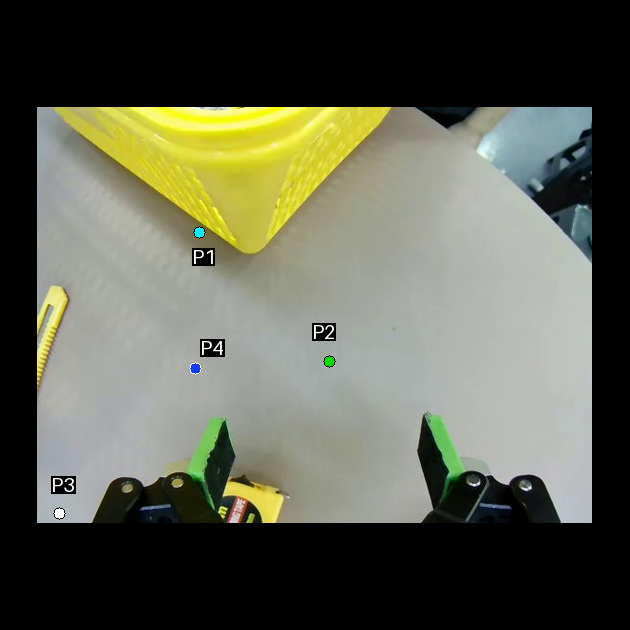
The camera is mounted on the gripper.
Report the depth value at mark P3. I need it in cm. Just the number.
20.3
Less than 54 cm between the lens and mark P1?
yep
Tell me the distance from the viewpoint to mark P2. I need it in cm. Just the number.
25.6
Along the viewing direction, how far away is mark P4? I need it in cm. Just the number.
24.4
